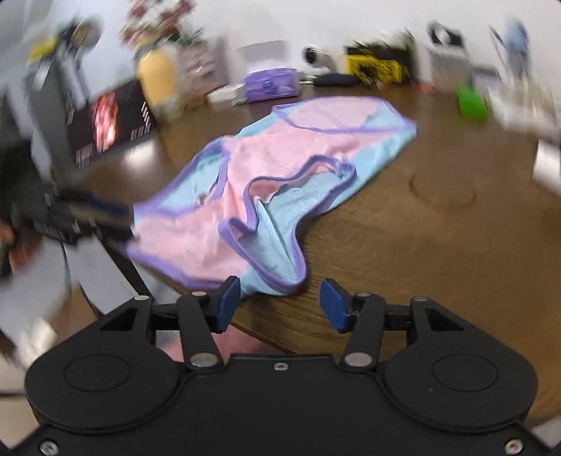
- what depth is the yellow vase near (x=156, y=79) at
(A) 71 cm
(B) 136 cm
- A
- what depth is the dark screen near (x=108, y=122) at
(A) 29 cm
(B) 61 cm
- B
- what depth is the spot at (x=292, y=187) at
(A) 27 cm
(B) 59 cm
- A
